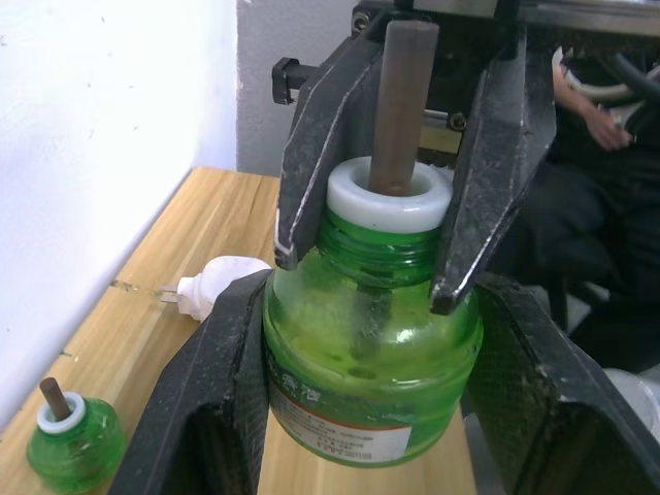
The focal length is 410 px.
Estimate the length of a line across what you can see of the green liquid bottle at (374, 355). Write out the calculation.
True size ≈ 5.5 cm
Edges: (360, 159), (383, 466)
Apparent size = √((383 − 360)² + (466 − 159)²) = 308 px
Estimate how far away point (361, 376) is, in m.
0.065
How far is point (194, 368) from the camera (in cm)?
6.2
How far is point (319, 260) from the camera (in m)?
0.070
